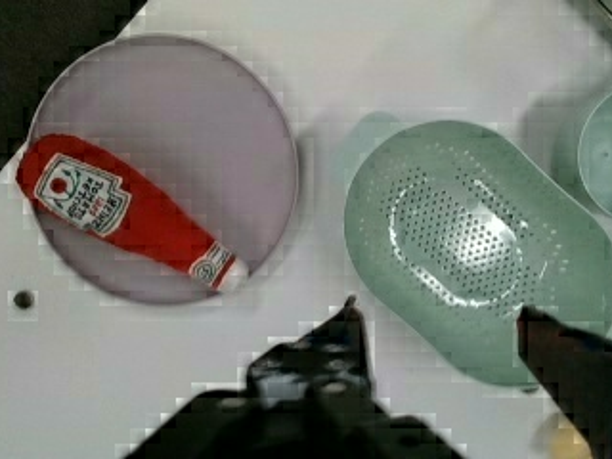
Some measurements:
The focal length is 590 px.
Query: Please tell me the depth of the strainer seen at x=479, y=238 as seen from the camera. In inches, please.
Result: 21.4 inches, roughly.
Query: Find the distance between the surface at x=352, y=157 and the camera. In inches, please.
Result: 22.9 inches from the camera.
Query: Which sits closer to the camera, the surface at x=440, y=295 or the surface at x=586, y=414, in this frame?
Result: The surface at x=586, y=414, I think.
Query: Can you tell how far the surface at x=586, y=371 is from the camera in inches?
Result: 5.5 inches, roughly.
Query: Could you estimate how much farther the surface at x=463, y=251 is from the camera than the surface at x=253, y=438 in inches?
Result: It's 17.5 inches deeper.
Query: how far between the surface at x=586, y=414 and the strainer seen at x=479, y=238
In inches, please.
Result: About 16.2 inches apart.
